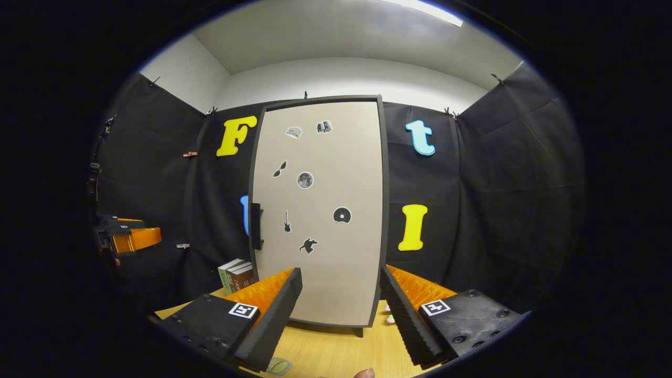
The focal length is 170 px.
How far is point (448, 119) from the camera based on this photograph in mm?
794

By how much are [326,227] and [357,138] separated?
25.4cm

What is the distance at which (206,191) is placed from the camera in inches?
32.08

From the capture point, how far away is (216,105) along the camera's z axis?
0.838m

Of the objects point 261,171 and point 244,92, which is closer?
point 261,171

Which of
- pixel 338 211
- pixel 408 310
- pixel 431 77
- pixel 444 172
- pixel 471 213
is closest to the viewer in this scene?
pixel 408 310

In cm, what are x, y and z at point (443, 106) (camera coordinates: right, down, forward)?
(89.6, -83.1, 103.2)

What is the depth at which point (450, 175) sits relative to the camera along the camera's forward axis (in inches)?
31.77

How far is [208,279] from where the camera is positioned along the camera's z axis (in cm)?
73.4

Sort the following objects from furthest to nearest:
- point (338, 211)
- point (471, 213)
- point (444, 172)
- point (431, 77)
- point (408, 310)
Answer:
point (431, 77)
point (444, 172)
point (471, 213)
point (338, 211)
point (408, 310)

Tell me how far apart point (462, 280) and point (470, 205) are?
1.485 ft

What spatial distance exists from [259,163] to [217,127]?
0.839 meters

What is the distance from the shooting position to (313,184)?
0.399 m

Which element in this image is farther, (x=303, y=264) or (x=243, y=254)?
(x=243, y=254)

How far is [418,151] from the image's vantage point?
842 mm

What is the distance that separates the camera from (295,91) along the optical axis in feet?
3.358

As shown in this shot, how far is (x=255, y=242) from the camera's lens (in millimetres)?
396

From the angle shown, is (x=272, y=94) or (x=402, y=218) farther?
(x=272, y=94)

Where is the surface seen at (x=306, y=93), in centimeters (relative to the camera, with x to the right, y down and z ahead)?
(-22.5, -82.7, 101.4)

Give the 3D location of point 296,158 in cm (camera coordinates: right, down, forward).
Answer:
(-10.3, -10.1, 41.4)

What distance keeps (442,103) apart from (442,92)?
0.131 m

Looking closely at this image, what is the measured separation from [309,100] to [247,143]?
26.37 inches

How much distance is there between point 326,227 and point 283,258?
0.508ft
